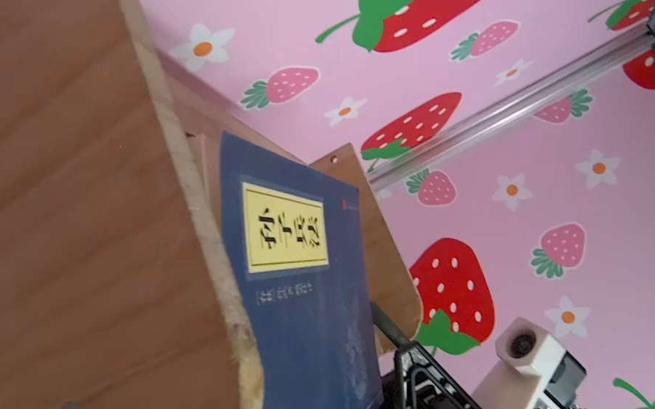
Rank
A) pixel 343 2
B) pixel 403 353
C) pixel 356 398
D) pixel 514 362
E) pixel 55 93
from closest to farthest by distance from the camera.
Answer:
pixel 55 93 < pixel 356 398 < pixel 403 353 < pixel 514 362 < pixel 343 2

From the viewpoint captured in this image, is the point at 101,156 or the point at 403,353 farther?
the point at 403,353

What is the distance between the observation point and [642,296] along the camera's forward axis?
807 mm

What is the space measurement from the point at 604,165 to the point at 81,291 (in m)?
0.890

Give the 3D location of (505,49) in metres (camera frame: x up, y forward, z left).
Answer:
(0.207, 0.729, -0.248)

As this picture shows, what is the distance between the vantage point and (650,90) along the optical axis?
855 mm

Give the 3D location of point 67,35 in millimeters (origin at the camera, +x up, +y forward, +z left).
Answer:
(52, 152, 86)

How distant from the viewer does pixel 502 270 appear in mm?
876

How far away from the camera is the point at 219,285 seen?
0.421 ft

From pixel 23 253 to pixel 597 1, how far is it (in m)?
0.782

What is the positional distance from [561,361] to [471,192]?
0.586 meters

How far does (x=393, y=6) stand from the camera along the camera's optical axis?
20.87 inches

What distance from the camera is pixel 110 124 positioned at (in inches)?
5.63

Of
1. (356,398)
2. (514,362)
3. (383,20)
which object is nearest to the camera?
(356,398)

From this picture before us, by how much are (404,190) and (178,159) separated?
838mm

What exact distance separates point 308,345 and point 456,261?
733 millimetres

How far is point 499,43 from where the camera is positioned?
70.9 centimetres

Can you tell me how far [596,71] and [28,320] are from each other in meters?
0.939

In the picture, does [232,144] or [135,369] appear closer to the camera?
[135,369]

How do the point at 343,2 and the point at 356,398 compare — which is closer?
the point at 356,398

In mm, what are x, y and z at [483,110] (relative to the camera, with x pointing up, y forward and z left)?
(155, 902, -269)

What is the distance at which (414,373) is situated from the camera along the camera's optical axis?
12.21 inches

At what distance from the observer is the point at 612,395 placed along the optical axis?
798mm
